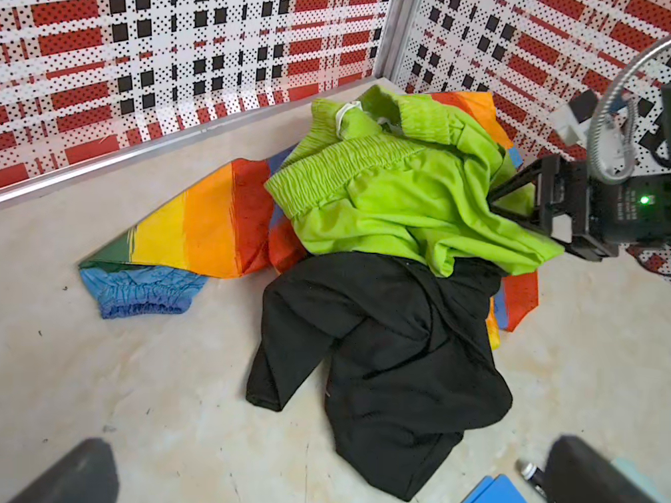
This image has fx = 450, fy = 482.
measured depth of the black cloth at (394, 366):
16.6 inches
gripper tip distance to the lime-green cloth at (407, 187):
14.8 inches
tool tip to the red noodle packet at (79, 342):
Not in view
